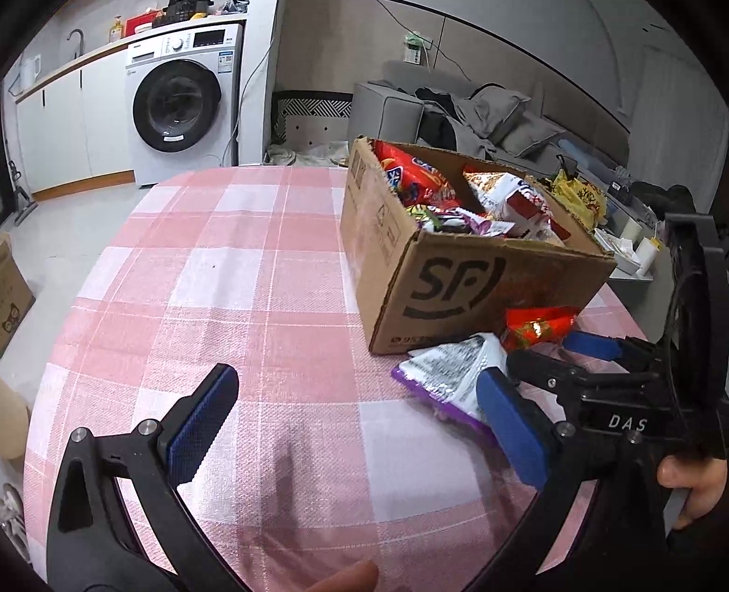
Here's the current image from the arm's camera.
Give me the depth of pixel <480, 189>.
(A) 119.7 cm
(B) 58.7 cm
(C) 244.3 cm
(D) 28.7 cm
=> D
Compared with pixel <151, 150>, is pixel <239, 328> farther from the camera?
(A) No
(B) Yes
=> A
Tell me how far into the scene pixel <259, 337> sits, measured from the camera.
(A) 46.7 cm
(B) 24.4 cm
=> B
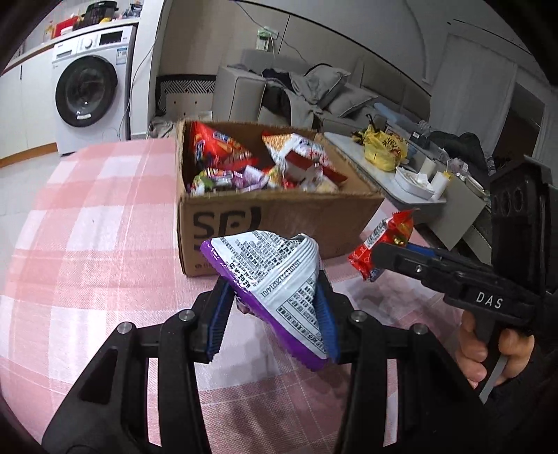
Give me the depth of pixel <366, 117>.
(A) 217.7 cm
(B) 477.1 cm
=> A
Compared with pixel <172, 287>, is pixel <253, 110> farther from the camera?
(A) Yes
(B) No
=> A
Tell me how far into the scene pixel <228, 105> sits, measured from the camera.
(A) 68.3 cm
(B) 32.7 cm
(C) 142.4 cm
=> C
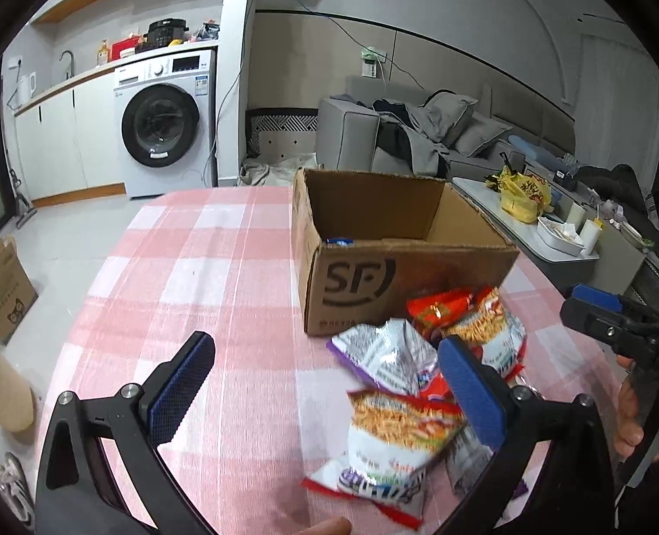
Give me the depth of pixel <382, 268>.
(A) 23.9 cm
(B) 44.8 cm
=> A
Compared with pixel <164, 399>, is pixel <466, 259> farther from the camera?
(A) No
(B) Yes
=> B
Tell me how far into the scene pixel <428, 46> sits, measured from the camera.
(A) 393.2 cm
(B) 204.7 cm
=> B
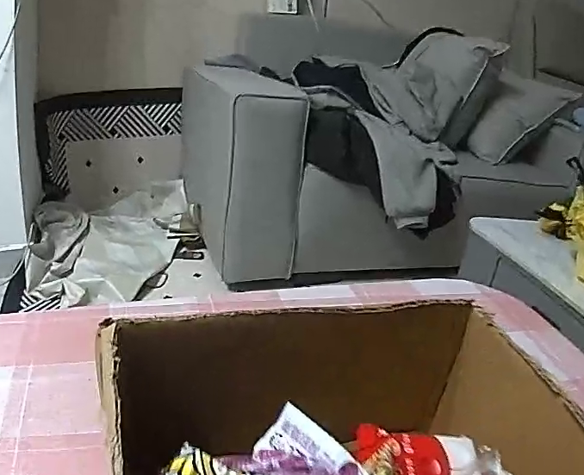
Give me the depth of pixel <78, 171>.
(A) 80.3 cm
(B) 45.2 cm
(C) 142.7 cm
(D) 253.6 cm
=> D
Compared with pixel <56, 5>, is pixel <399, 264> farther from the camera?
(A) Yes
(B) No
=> B
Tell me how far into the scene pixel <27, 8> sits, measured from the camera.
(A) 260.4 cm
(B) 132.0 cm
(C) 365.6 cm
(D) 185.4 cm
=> D
